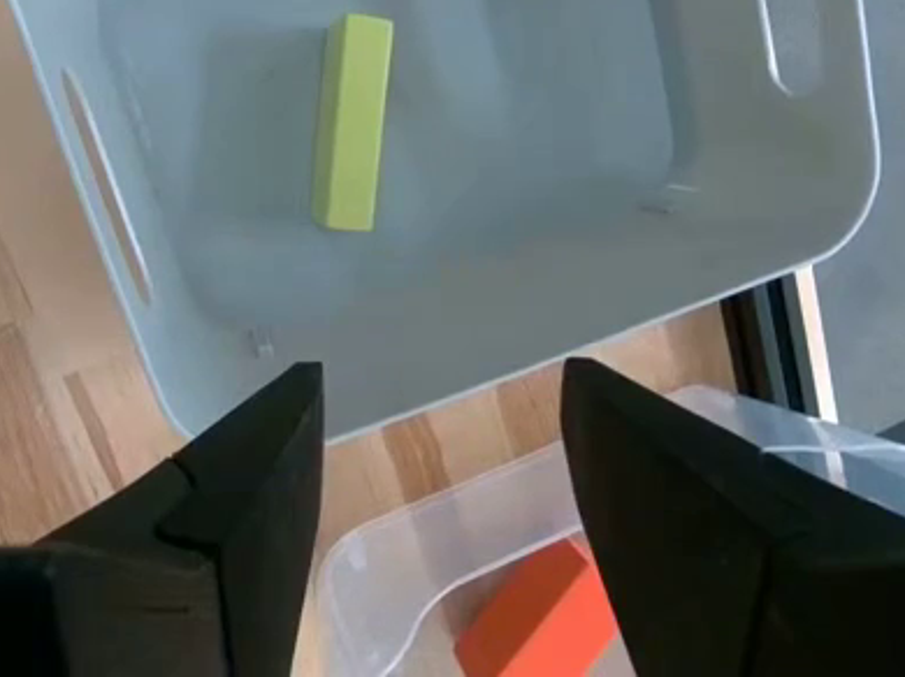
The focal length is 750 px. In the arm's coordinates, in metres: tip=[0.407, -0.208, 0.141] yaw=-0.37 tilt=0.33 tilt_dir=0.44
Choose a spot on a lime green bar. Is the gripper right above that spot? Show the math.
Lime green bar: pixel (353, 119)
Where the gripper would land: (311, 264)
Error right in the image ~ 0.008 m
Error up in the image ~ 0.046 m
Image right, in the arm's axes = (cos(yaw), sin(yaw)) = (cos(-0.37), sin(-0.37)) = (0.932, -0.362)
Image up, in the arm's axes = (-sin(yaw), cos(yaw)) = (0.362, 0.932)
Move = error right * image right + error up * image up = 0.008 * (0.932, -0.362) + 0.046 * (0.362, 0.932) = (0.024, 0.040) m
New position = tip + move = (0.407, -0.208) + (0.024, 0.040) = (0.431, -0.168) m
Distance to move = sqrt(0.024**2 + 0.040**2) = 0.047 m
Lined up (within 0.02 m)? 0.047 >= 0.02, so no
